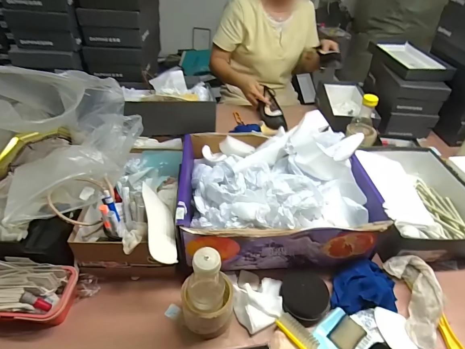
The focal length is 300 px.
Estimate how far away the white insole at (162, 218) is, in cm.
55.4
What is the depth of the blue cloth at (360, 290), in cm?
58.6
